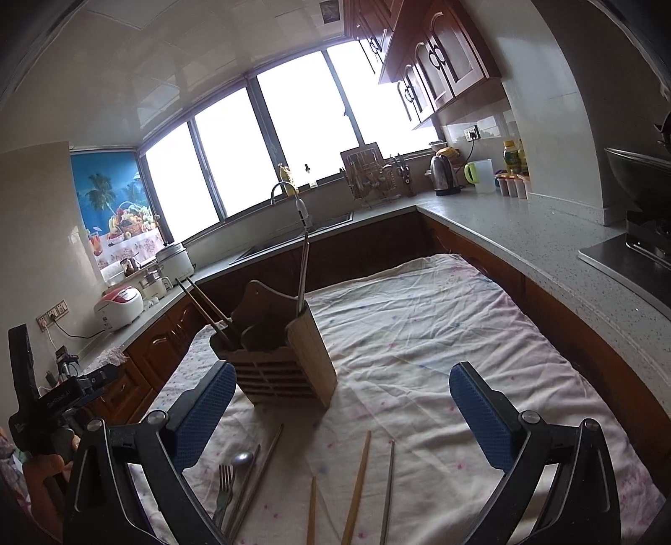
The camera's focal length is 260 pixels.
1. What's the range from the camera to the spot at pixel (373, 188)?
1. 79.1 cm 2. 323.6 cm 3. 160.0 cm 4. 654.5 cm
3
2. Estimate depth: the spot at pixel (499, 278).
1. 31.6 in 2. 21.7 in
2
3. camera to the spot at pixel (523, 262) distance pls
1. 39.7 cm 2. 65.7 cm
1
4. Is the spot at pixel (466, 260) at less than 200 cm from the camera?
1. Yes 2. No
1
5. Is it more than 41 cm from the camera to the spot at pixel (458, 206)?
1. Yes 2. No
1
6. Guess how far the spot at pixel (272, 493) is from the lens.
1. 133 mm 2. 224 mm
2
